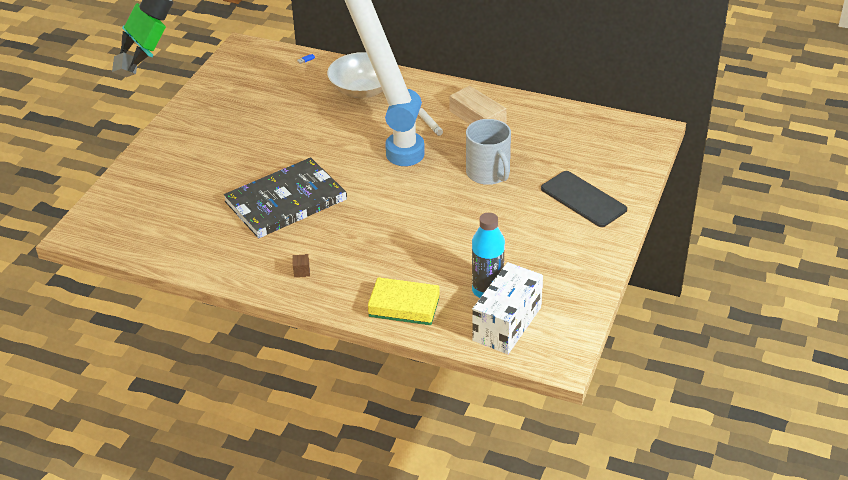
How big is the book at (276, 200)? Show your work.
Physical size ≈ 19.1 cm
Opposite edges: (239, 217), (330, 176)
Size in pixels = √((330 - 239)² + (217 - 176)²) = 100 px
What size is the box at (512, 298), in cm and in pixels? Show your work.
Physical size ≈ 14.3 cm
Opposite edges: (482, 343), (532, 271)
Size in pixels = √((532 - 482)² + (343 - 271)²) = 88 px
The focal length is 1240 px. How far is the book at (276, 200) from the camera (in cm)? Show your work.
Depth = focal length × physical size / size in pixels = 1240 × 19.1 / 100 = 236.8 cm
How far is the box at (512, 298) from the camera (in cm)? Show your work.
Depth = focal length × physical size / size in pixels = 1240 × 14.3 / 88 = 201.5 cm
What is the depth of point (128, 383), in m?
2.95
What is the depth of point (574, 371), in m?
1.95
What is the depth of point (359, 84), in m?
2.55
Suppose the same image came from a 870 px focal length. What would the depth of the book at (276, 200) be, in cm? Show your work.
Depth = focal length × physical size / size in pixels = 870 × 19.1 / 100 = 166.2 cm
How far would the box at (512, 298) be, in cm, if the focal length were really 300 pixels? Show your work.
Depth = focal length × physical size / size in pixels = 300 × 14.3 / 88 = 48.8 cm
